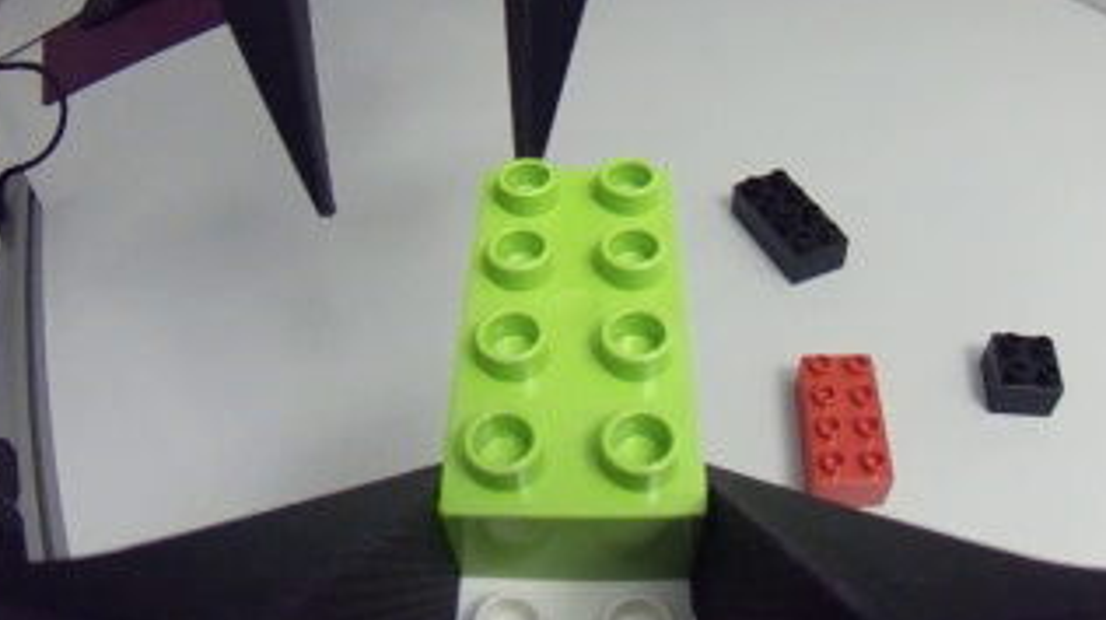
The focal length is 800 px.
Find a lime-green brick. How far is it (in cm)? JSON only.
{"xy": [572, 488], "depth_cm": 9.4}
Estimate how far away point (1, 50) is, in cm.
76.3
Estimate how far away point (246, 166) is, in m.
0.498
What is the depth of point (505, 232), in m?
0.120
